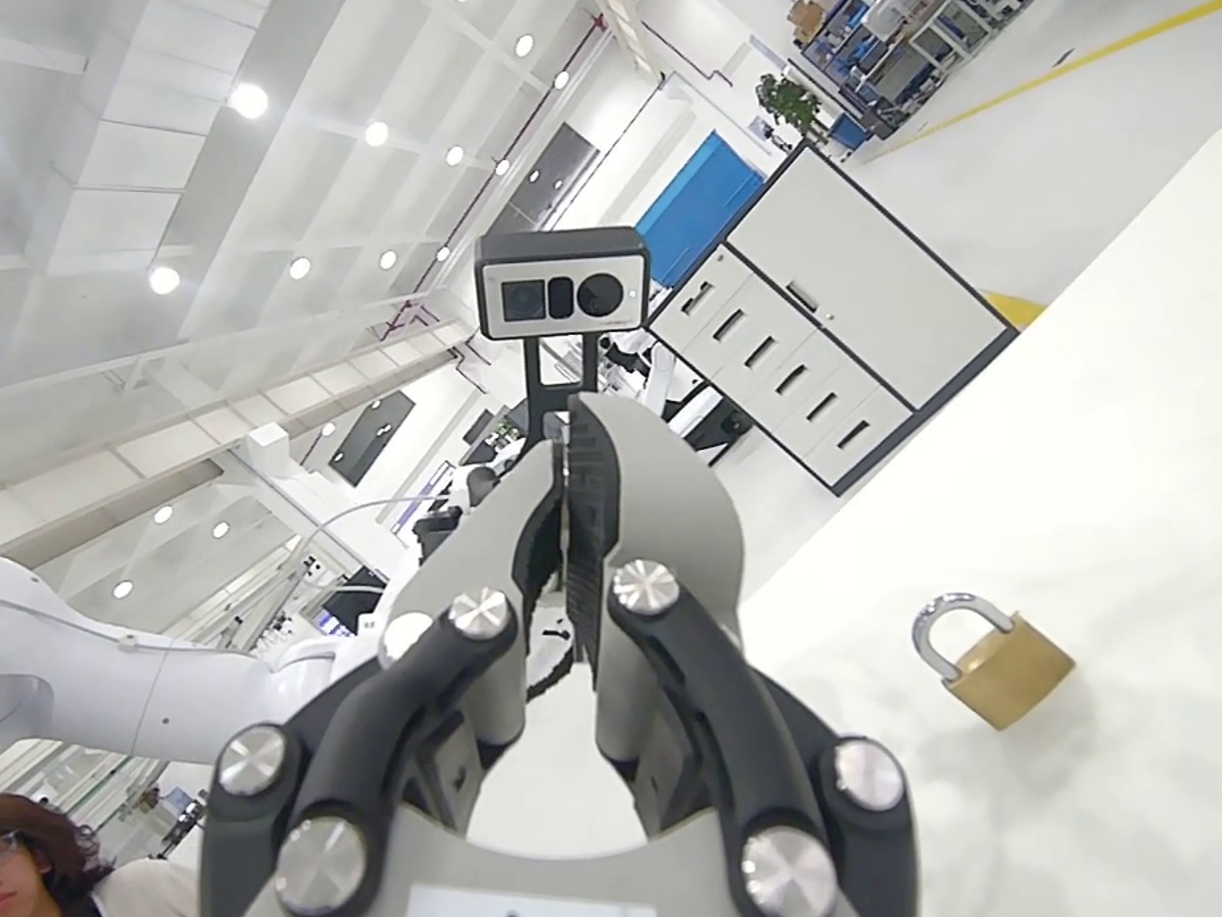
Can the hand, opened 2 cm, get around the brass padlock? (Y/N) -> N
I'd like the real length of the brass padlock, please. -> 6.3 cm
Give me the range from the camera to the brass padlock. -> 26.4 cm
